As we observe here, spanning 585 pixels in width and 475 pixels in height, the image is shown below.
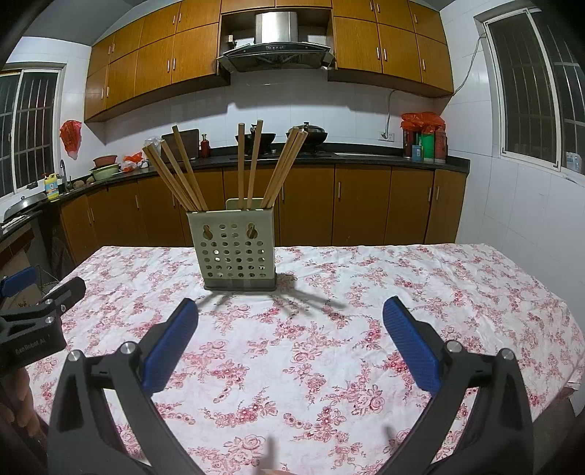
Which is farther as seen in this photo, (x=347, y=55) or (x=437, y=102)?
(x=437, y=102)

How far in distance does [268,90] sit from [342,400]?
6.992 feet

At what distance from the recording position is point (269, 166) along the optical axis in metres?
1.42

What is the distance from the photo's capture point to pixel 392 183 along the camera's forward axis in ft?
4.78

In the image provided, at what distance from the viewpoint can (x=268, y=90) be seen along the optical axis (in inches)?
66.43

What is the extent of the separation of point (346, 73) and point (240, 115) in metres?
0.99

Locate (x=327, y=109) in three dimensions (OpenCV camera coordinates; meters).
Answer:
(0.325, -1.156, 1.754)

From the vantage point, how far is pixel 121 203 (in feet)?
4.93

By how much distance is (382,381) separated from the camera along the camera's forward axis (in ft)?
0.66

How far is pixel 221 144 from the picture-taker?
6.136ft

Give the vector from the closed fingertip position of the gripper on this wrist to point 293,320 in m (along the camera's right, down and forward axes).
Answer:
(0.003, 0.081, 0.177)

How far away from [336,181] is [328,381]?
1.39 meters

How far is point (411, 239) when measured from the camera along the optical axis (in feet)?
5.34

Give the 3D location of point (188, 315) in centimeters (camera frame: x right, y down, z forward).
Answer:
(-5.0, 3.7, 9.7)

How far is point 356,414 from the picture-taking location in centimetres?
16.8

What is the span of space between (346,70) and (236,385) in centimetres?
191.4

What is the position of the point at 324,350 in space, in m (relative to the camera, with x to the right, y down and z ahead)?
(0.041, 0.140, 0.253)

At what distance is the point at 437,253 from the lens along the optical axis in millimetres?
480

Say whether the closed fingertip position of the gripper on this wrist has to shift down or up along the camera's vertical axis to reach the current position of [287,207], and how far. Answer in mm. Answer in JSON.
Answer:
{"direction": "up", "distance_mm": 251}

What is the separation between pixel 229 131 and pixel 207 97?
42.7cm

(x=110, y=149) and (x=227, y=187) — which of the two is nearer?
(x=227, y=187)

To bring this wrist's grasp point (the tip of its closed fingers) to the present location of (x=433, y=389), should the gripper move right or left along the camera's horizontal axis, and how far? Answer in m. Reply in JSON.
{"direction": "right", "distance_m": 0.048}

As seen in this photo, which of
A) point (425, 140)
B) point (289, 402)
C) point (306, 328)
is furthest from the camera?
point (425, 140)

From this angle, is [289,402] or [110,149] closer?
[289,402]

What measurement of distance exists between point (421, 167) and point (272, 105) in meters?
1.35

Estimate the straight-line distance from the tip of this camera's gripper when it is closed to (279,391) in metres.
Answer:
0.15

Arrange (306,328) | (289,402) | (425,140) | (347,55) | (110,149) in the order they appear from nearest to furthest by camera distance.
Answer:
1. (289,402)
2. (306,328)
3. (347,55)
4. (425,140)
5. (110,149)
